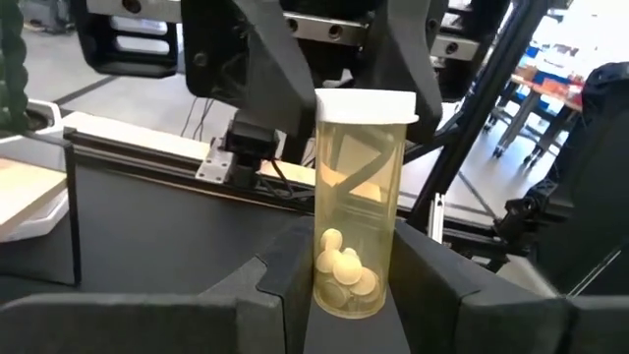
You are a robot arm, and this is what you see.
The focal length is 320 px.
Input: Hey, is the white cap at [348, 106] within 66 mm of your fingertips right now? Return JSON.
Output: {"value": true}
